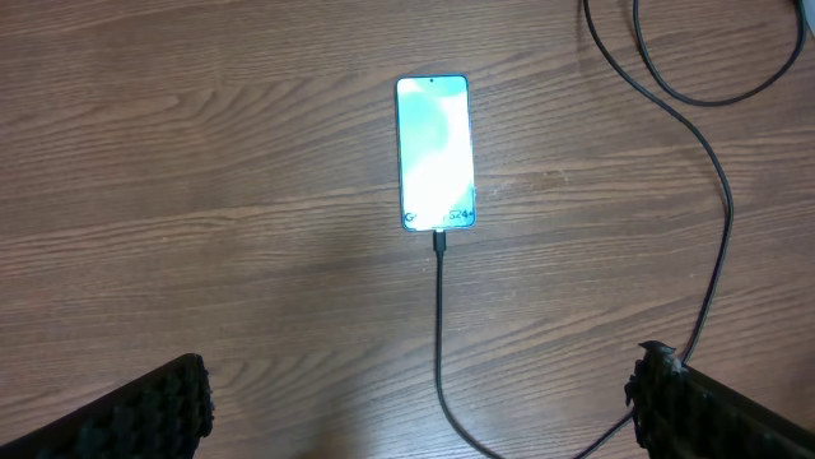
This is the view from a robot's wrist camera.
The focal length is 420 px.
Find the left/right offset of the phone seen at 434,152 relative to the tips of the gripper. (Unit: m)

right by 0.027 m

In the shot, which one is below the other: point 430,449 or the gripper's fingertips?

point 430,449

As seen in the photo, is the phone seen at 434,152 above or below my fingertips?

above

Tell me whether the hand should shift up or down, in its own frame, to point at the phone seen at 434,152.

down

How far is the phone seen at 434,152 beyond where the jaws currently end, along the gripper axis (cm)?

approximately 34.7 cm

